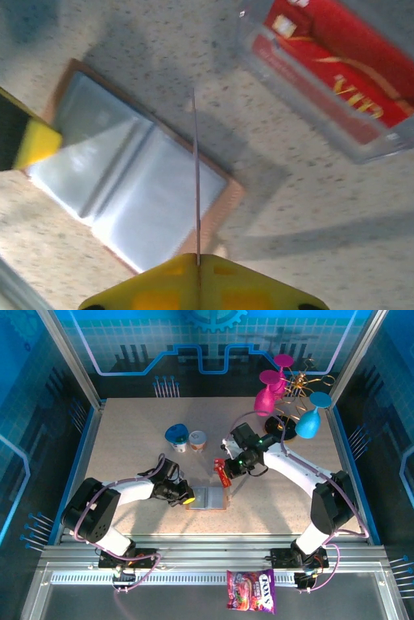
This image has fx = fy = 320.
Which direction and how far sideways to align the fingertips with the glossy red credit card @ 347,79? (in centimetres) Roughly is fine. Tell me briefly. 7 cm to the right or so.
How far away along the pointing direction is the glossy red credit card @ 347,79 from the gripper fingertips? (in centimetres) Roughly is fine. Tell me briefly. Roughly 9 cm.
